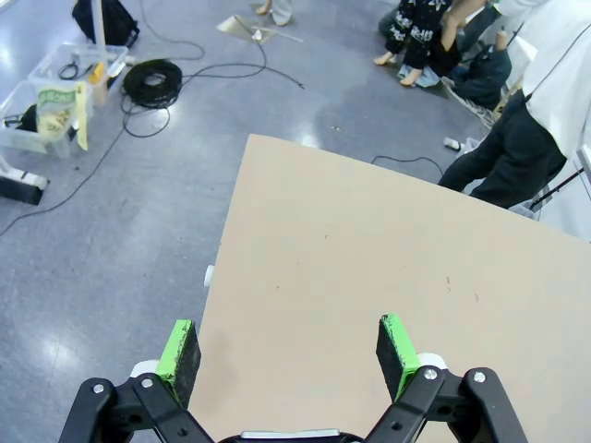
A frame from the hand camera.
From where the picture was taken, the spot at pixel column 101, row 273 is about 1233 millimetres away.
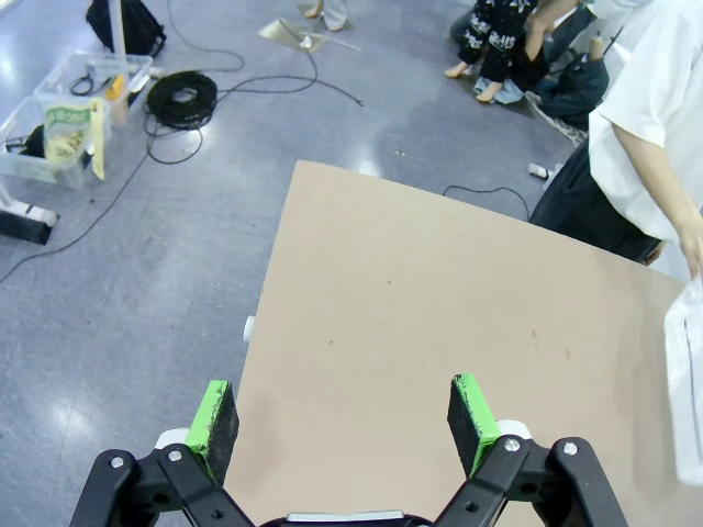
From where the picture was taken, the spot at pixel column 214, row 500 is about 76 millimetres away.
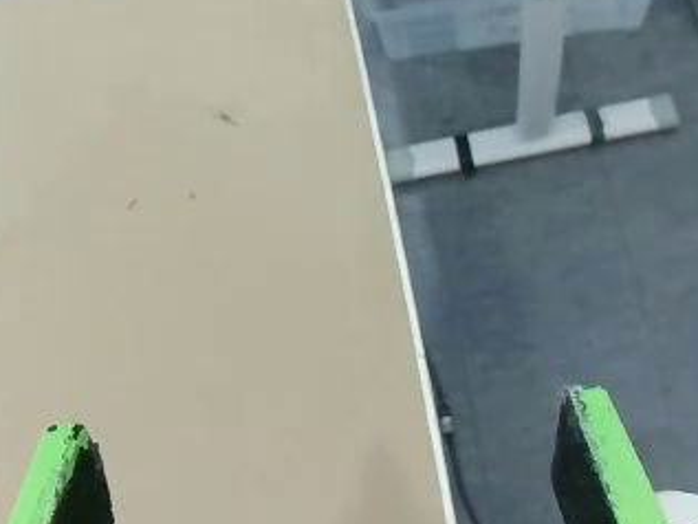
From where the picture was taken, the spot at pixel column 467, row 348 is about 1314 millimetres away.
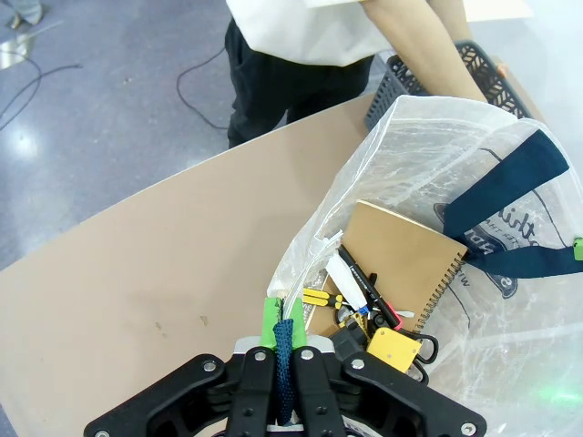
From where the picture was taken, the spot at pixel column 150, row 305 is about 385 millimetres away.
